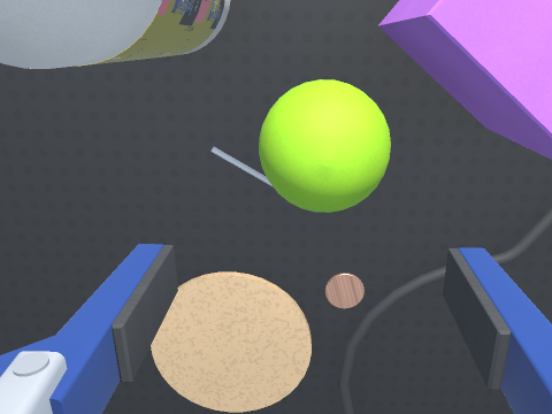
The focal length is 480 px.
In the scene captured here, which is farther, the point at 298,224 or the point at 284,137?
the point at 298,224

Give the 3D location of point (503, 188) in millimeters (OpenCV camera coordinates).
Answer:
(115, -10, 236)

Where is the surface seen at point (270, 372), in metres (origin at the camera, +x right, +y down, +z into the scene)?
(-0.003, 0.095, 0.276)

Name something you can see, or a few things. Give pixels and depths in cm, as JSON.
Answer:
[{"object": "coin", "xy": [344, 290], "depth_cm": 25.8}, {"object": "ball", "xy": [324, 146], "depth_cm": 17.8}, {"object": "coaster", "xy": [232, 343], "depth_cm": 27.1}]

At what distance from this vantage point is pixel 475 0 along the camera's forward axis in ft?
0.412

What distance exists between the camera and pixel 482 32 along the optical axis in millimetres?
128

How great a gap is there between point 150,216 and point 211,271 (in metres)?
0.044

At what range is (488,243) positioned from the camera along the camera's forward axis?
247 mm

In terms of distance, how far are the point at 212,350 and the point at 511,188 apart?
18.4 centimetres

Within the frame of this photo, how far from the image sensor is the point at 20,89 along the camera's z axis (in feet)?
0.771

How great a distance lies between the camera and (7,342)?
28.4cm

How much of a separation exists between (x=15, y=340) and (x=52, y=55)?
233 mm

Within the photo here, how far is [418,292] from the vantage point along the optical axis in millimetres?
258

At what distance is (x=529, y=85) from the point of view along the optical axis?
132mm

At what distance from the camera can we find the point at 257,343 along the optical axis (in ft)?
0.886

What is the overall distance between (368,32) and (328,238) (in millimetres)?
104
